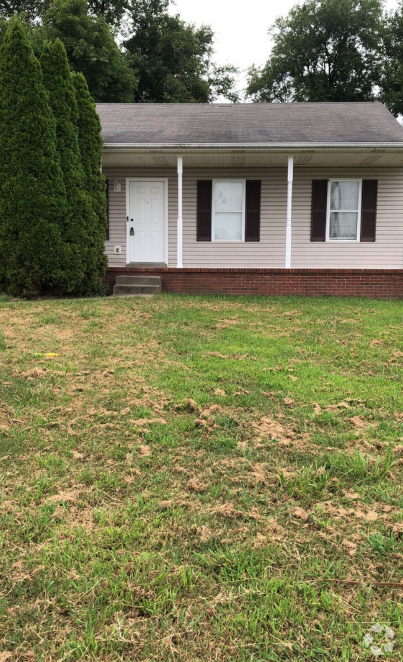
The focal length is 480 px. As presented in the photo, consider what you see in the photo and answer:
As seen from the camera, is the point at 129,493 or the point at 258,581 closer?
the point at 258,581

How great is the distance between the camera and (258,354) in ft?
15.6

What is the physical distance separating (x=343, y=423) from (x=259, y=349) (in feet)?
6.17

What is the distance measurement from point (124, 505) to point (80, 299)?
20.5 ft

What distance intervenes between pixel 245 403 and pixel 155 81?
26.1m

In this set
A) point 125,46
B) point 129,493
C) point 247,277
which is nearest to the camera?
point 129,493

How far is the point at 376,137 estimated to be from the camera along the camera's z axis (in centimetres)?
1002

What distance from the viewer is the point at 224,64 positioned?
28688 mm

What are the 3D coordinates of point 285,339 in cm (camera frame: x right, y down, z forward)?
(96, 10, 545)

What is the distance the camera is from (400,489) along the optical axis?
2447mm

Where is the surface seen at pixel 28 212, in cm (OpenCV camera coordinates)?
(-292, -200, 806)

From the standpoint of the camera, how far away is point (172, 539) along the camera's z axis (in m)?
2.07

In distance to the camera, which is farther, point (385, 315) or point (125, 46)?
point (125, 46)

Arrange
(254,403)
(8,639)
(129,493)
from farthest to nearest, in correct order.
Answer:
(254,403) > (129,493) > (8,639)

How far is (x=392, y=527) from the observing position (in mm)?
2141

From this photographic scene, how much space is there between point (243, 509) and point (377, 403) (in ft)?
5.48

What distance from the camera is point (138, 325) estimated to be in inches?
238

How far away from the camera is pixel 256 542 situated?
2.05m

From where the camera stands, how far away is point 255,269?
941 cm

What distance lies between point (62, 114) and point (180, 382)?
6644mm

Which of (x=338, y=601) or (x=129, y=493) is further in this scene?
(x=129, y=493)

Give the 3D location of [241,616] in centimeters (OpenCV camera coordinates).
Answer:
(14, 100, 167)

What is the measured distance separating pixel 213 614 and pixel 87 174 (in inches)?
333
